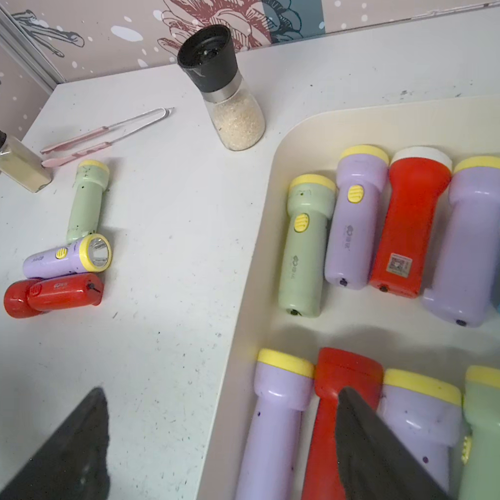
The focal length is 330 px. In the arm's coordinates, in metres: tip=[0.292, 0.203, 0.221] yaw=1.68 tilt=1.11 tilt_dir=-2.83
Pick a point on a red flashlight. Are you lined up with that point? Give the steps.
Red flashlight: pixel (34, 296)
Where the gripper would land if lowered straight down: (319, 440)
Offset right in the image ≈ -0.318 m
Offset up in the image ≈ 0.138 m
Image right, in the arm's axes = (cos(yaw), sin(yaw)) = (cos(1.68), sin(1.68)) = (-0.109, 0.994)
Image up, in the arm's axes = (-sin(yaw), cos(yaw)) = (-0.994, -0.109)
Move = offset right × image right + offset up × image up = -0.318 × (-0.109, 0.994) + 0.138 × (-0.994, -0.109) = (-0.103, -0.331) m
New position = tip + move = (0.292, 0.203) + (-0.103, -0.331) = (0.189, -0.128) m
Distance to move = √((-0.103)² + (-0.331)²) = 0.347 m
Lined up (within 0.02 m)? 0.347 ≥ 0.02, so no
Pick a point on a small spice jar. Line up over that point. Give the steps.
Small spice jar: pixel (206, 55)
Where the gripper would land if lowered straight down: (319, 440)
Offset right in the image ≈ -0.055 m
Offset up in the image ≈ 0.318 m
Image right, in the arm's axes = (cos(yaw), sin(yaw)) = (cos(1.68), sin(1.68)) = (-0.109, 0.994)
Image up, in the arm's axes = (-sin(yaw), cos(yaw)) = (-0.994, -0.109)
Move = offset right × image right + offset up × image up = -0.055 × (-0.109, 0.994) + 0.318 × (-0.994, -0.109) = (-0.310, -0.089) m
New position = tip + move = (0.292, 0.203) + (-0.310, -0.089) = (-0.018, 0.114) m
Distance to move = √((-0.310)² + (-0.089)²) = 0.323 m
Lined up to begin with (within 0.02 m)? 0.323 ≥ 0.02, so no
